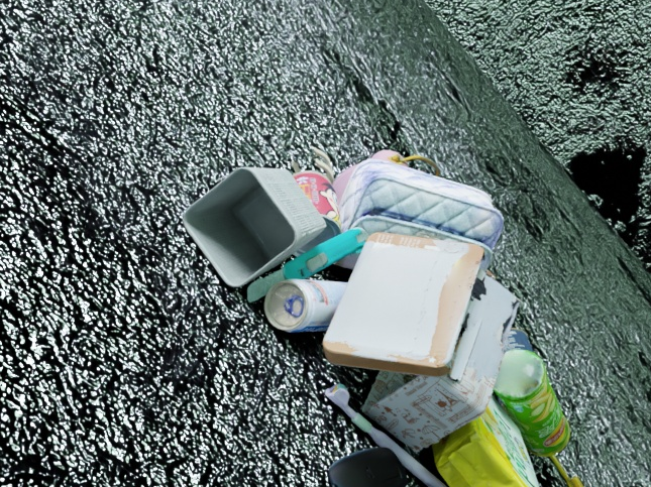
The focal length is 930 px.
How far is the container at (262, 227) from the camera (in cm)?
92.7
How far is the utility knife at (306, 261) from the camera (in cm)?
98.3
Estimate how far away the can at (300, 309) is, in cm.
96.5
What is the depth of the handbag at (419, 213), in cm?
112.0
